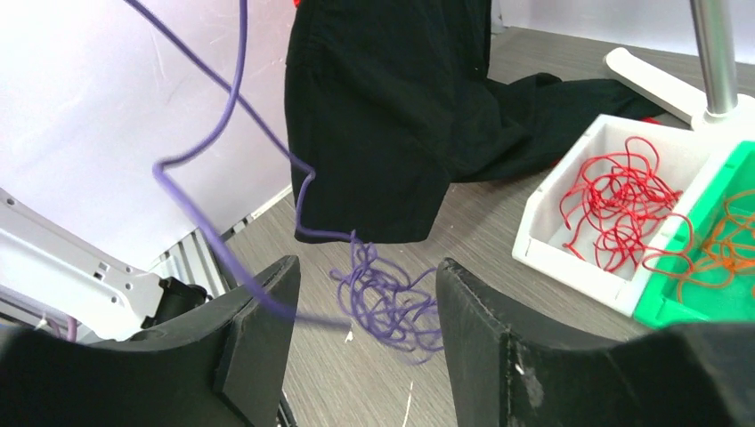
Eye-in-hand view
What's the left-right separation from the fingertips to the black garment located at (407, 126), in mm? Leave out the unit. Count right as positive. 37
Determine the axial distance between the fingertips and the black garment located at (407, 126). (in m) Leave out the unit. 0.224
